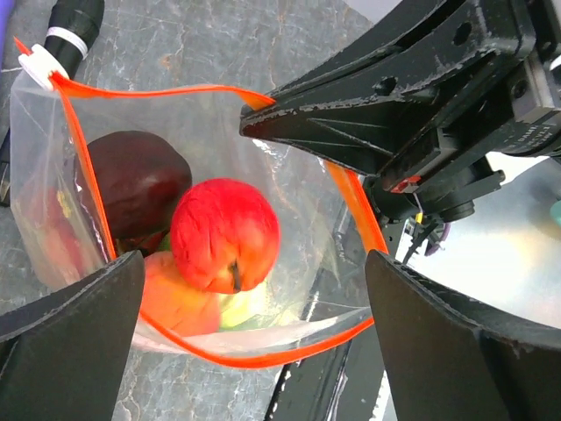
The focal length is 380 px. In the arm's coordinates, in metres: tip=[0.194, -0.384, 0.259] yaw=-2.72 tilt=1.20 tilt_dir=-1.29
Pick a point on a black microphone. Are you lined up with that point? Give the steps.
Black microphone: pixel (74, 24)
Where the gripper would land if it went straight down: (221, 276)
Error right in the picture ≈ -0.116 m
Error up in the picture ≈ 0.254 m
Picture right, in the arm's axes = (cos(yaw), sin(yaw)) = (cos(-2.72), sin(-2.72)) = (-0.912, -0.409)
Picture up, in the arm's axes = (-sin(yaw), cos(yaw)) = (0.409, -0.912)
Move = error right × picture right + error up × picture up = -0.116 × (-0.912, -0.409) + 0.254 × (0.409, -0.912) = (0.210, -0.184) m
New position = tip + move = (0.194, -0.384) + (0.210, -0.184) = (0.404, -0.568) m
Length of the move = √(0.210² + (-0.184)²) = 0.279 m
Lined up (within 0.02 m)? 0.279 ≥ 0.02, so no
